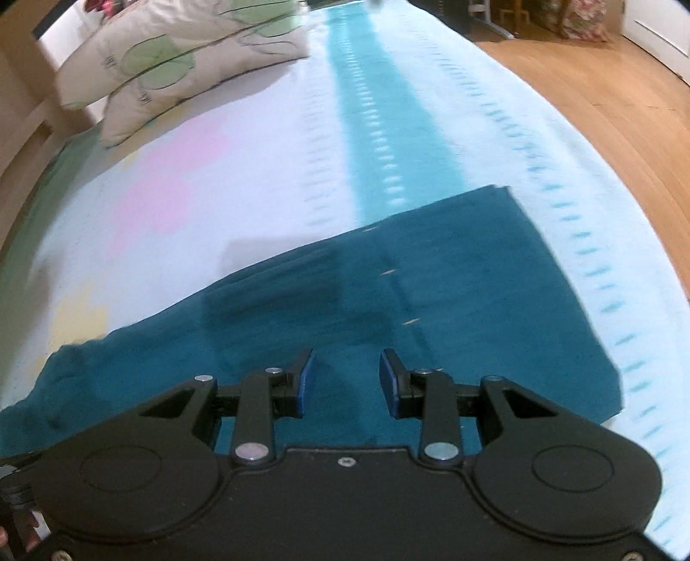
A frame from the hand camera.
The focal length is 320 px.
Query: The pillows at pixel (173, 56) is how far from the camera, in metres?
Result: 0.448
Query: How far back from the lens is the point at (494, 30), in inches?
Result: 43.9
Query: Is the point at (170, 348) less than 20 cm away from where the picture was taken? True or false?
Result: False.
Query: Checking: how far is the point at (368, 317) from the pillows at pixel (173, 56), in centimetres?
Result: 64.8
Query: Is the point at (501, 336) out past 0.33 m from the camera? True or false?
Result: False.
